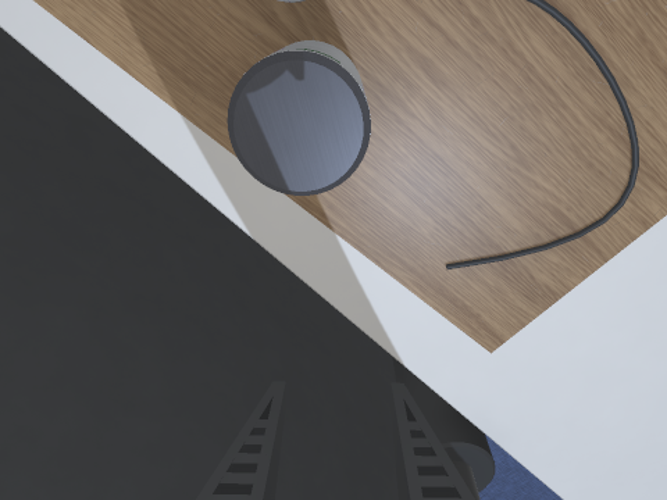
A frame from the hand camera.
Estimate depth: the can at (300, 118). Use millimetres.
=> About 233 mm
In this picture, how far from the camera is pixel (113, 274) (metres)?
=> About 0.725 m
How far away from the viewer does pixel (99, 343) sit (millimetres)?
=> About 623 mm
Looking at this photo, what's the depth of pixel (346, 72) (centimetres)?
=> About 22.6 cm
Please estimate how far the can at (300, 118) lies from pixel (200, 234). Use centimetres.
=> About 80.1 cm
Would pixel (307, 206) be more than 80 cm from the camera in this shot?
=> No
